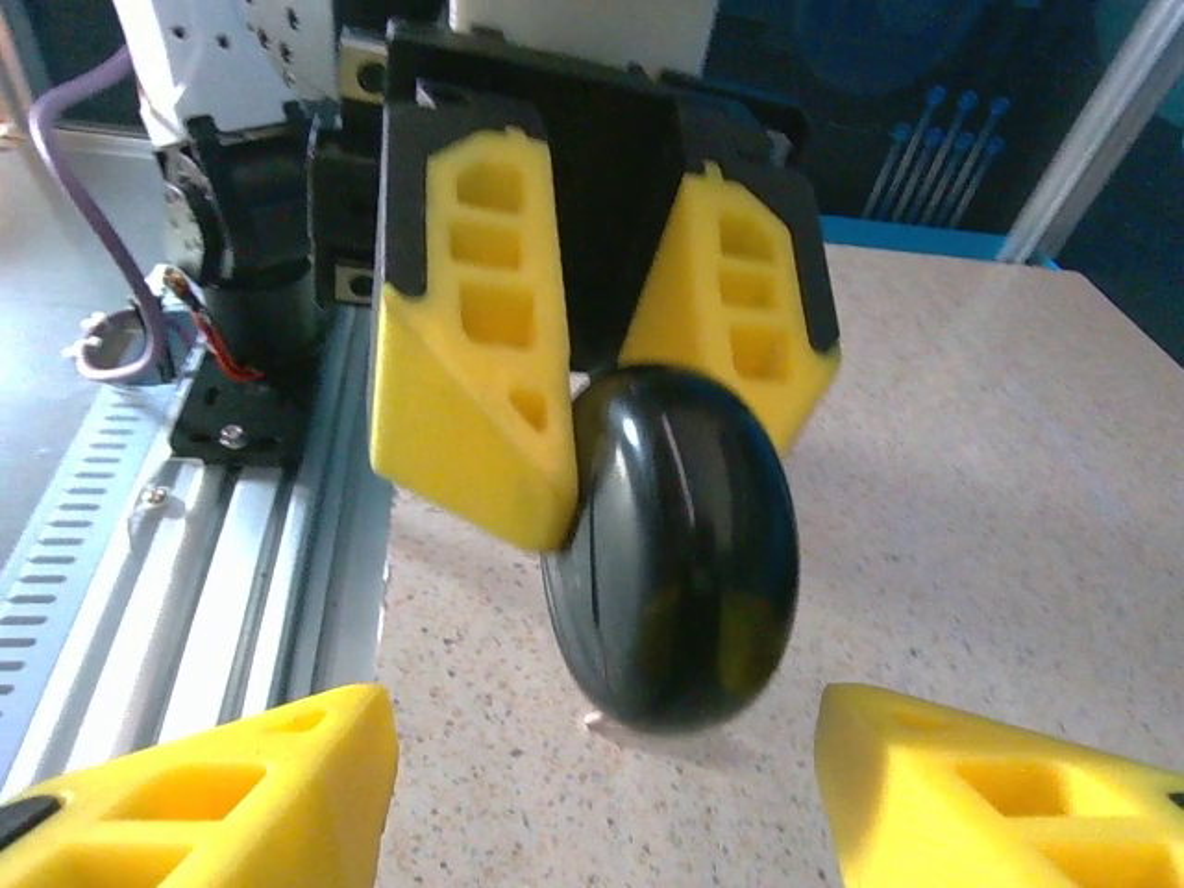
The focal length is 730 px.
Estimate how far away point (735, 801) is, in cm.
31.5
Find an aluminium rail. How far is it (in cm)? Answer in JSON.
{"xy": [222, 555], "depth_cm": 35.8}
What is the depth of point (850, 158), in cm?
76.3
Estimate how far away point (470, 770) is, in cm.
30.6
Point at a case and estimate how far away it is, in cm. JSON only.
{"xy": [676, 546], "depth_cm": 8.0}
